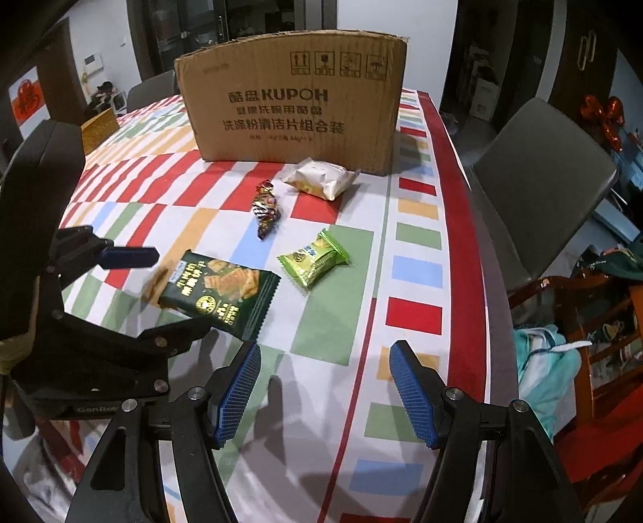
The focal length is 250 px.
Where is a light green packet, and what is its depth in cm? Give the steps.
Location: (314, 262)
Edge pixels: (290, 275), (338, 243)
Apparent span = √((338 − 290)² + (275 − 243)²) = 58 px
True span ≈ 4.1 cm
Depth = focal length × true span ÷ apparent span = 250 × 4.1 ÷ 58 = 17.7 cm
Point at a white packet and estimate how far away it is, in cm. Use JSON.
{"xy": [320, 179], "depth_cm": 20.6}
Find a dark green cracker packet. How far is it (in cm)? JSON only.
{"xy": [221, 292], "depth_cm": 16.2}
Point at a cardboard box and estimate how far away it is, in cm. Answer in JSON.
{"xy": [293, 109], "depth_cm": 19.4}
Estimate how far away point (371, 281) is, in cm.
17.7
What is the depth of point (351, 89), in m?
0.167
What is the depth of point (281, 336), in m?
0.156
